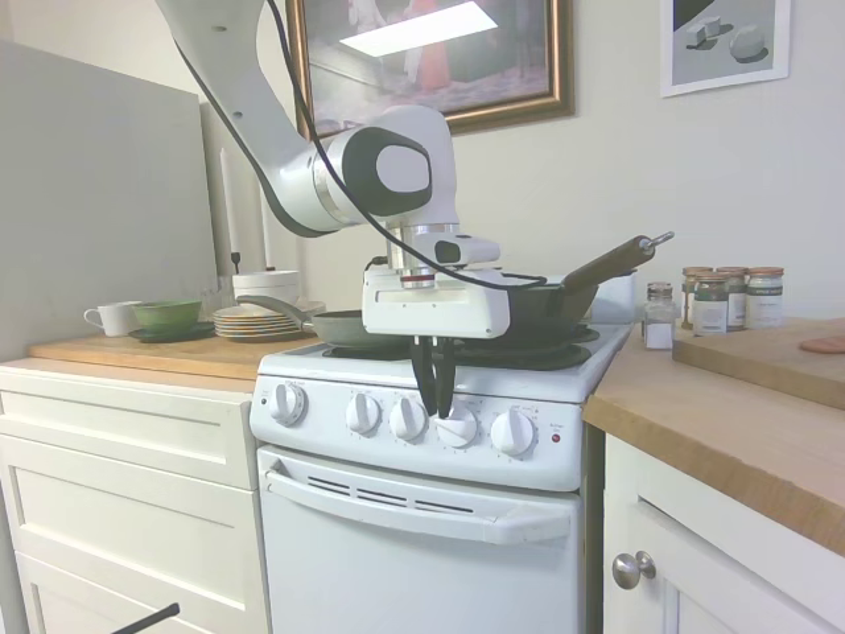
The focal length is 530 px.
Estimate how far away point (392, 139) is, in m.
0.501
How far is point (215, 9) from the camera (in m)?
0.417
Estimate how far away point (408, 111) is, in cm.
55.5
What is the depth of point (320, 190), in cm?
51.5
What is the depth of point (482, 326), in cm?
54.9
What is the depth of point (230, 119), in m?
0.523
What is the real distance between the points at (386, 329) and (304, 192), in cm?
19.7
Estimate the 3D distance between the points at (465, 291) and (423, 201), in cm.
10.4
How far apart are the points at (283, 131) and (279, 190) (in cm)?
6.3
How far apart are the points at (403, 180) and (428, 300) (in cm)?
14.4
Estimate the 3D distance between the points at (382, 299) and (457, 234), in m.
0.128
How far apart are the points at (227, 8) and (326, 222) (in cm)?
20.3
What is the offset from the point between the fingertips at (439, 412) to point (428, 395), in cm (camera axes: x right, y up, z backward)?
-1.3, 2.2, 0.8
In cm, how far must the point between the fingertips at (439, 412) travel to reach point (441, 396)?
2.7
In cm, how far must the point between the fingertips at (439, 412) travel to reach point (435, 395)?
2.8
